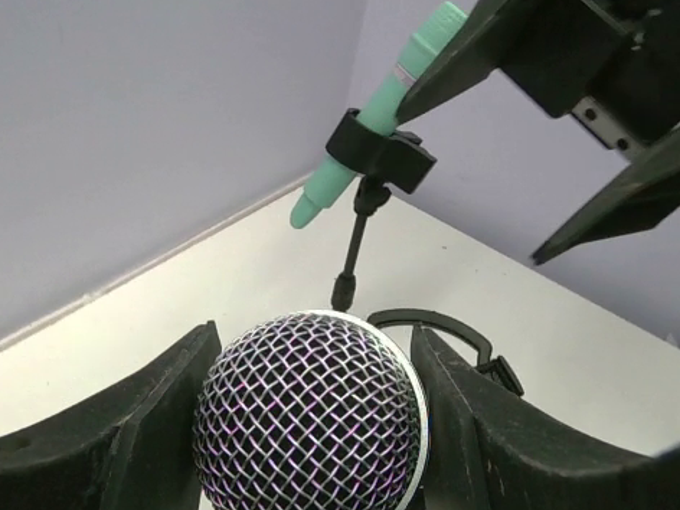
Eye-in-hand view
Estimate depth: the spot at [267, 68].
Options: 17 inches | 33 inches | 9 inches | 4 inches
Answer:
33 inches
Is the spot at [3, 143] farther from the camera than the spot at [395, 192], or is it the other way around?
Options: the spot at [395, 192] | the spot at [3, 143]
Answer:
the spot at [395, 192]
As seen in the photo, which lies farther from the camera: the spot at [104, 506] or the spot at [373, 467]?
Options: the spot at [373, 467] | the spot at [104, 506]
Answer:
the spot at [373, 467]
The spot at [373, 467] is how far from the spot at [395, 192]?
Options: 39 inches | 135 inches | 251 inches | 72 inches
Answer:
39 inches
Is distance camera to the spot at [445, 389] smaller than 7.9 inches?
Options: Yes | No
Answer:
Yes
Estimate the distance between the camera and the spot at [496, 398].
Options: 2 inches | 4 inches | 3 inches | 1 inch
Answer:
4 inches
